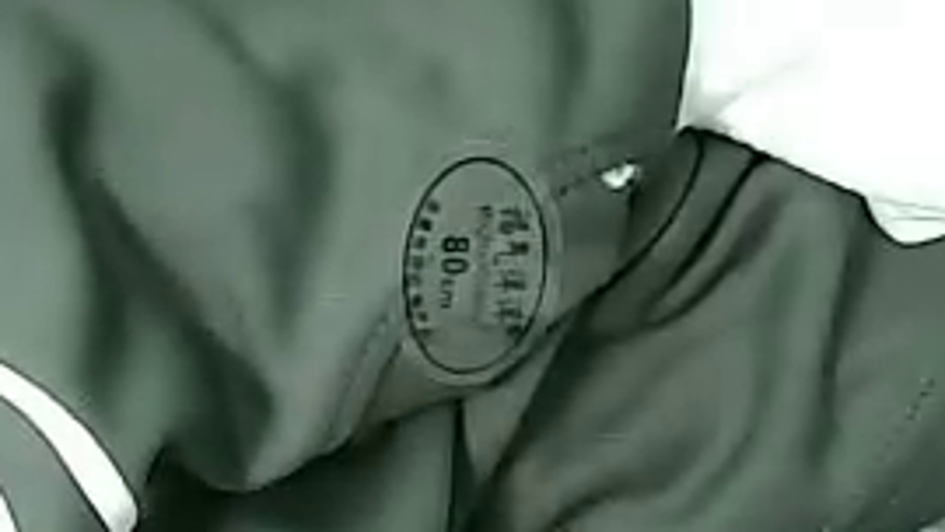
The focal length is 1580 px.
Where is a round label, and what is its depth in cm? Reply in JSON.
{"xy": [481, 225], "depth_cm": 22.9}
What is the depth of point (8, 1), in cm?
22.4
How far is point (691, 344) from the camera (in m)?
0.262
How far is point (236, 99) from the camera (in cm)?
22.9
